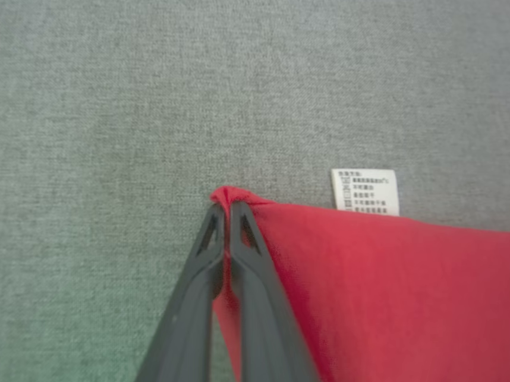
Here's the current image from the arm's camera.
> Pushing the garment at (449, 314) from its left side in the image, would it travel toward the edge or the middle of the photo?
(A) the edge
(B) the middle
(A) the edge
> Which half of the photo, left or right, would you crop off to get rid of the garment at (449, 314)?
(A) left
(B) right
(B) right
